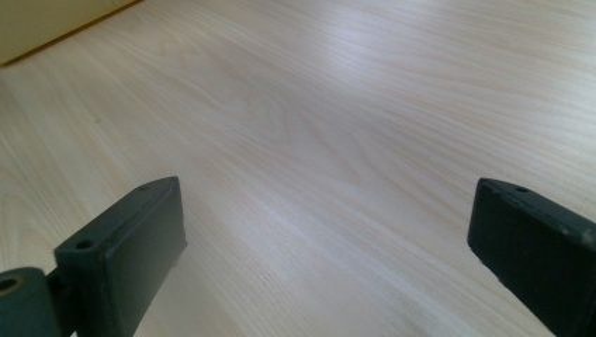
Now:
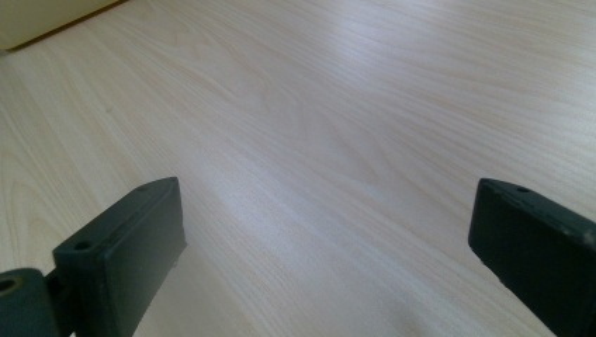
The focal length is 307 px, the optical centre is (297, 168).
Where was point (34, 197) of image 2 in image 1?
[25, 208]
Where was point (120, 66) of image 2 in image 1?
[109, 78]
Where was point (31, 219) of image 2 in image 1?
[22, 230]
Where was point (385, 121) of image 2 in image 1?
[366, 122]
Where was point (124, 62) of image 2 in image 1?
[113, 73]
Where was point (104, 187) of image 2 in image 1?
[93, 196]
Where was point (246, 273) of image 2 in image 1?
[231, 274]
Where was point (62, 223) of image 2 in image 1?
[52, 233]
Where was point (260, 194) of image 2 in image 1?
[245, 197]
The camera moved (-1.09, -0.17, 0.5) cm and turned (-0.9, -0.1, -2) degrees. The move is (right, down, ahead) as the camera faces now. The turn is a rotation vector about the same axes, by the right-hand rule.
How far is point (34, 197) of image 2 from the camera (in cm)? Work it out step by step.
In image 1: (25, 208)
Lens distortion: small
With the camera's turn undone = (25, 208) rotated by (0.9, 0.1, 2) degrees = (25, 194)
Shift in x = 25 - 34 = -9 px, too small to triangulate
Depth by eye ≈ 20.7 cm
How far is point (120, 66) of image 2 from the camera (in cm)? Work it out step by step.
In image 1: (109, 78)
Lens distortion: small
With the camera's turn undone = (109, 78) rotated by (0.9, 0.1, 2) degrees = (112, 66)
Shift in x = 112 - 120 = -8 px, too small to triangulate
Depth by eye ≈ 28.6 cm
